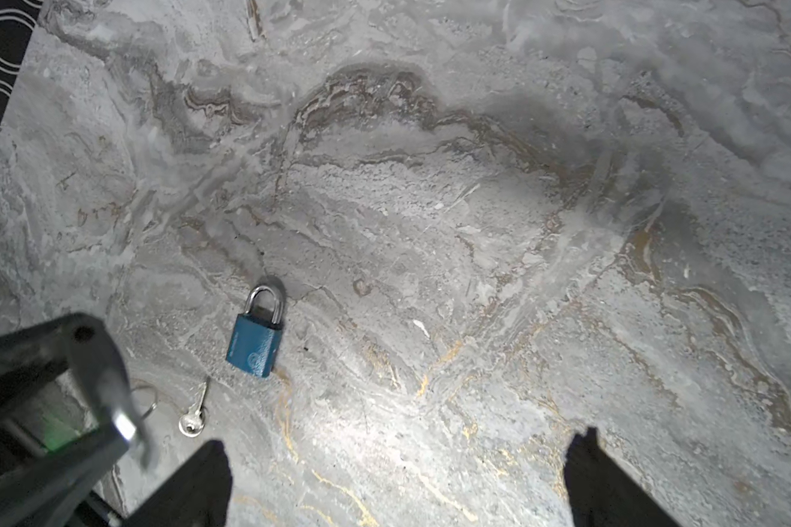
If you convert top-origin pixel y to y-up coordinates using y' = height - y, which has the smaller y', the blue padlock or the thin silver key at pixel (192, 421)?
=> The thin silver key.
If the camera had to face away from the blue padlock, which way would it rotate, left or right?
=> Right.
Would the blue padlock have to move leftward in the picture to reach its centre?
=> No.
